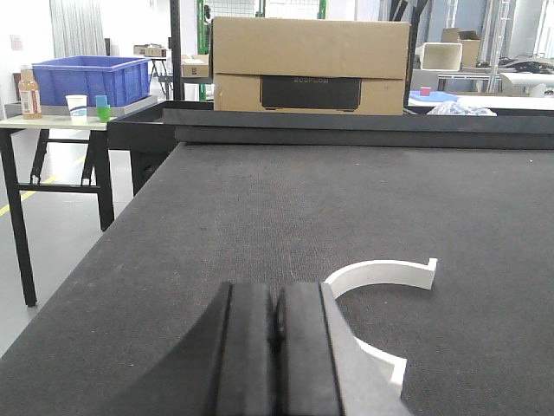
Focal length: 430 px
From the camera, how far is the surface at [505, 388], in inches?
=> 11.8
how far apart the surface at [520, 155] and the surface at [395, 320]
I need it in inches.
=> 30.6
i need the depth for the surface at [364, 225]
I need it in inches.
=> 22.6
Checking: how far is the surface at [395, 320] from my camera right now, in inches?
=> 14.8
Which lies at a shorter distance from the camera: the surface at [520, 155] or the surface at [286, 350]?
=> surface at [286, 350]
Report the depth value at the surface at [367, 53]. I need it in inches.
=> 38.9
